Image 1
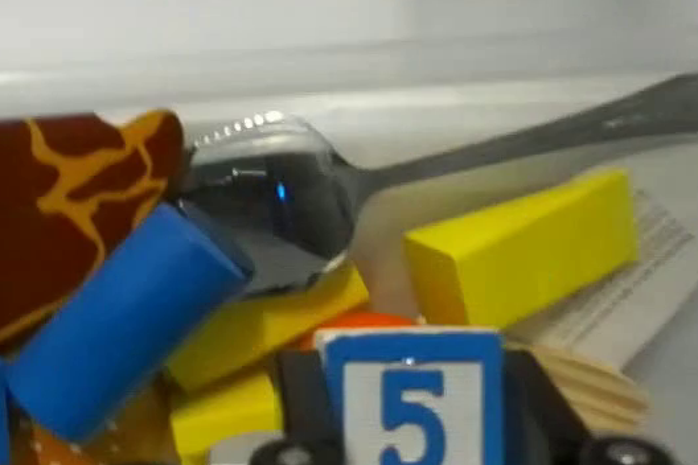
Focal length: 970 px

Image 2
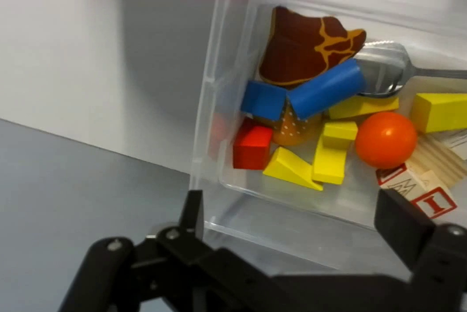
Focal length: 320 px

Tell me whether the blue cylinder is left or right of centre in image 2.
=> Right
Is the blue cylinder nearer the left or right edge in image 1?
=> Left
